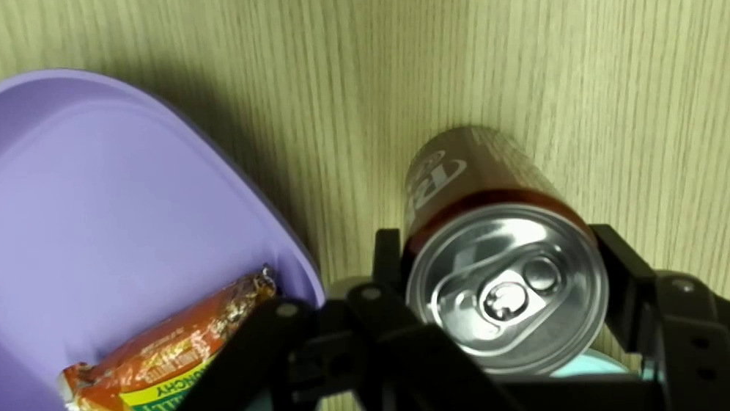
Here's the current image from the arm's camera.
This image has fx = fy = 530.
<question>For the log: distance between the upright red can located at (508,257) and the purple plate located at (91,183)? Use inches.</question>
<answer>7.8 inches</answer>
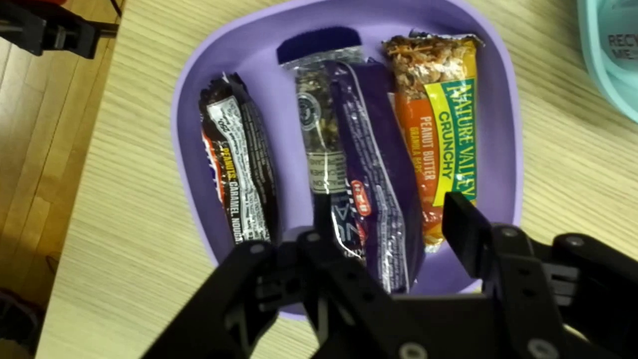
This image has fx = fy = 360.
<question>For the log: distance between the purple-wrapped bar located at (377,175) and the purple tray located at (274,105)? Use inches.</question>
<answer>3.1 inches</answer>
